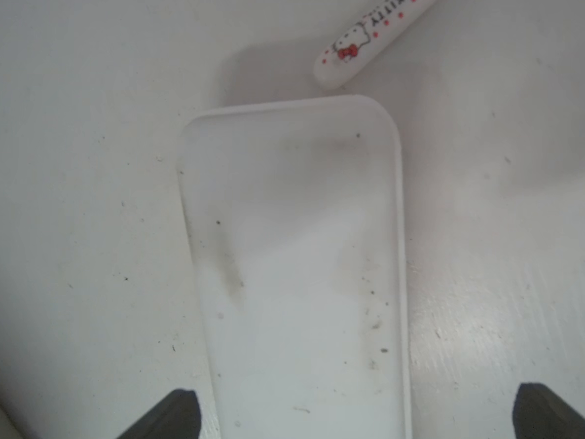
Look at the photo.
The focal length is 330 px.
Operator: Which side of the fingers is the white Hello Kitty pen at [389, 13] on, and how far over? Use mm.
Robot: Right 21 millimetres
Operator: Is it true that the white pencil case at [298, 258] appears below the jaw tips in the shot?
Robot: No
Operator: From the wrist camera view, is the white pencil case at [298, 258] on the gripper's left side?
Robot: Yes
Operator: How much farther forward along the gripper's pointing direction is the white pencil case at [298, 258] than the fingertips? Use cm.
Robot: 5.2 centimetres
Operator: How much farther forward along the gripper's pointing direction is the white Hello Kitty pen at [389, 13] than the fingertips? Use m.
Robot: 0.093 metres
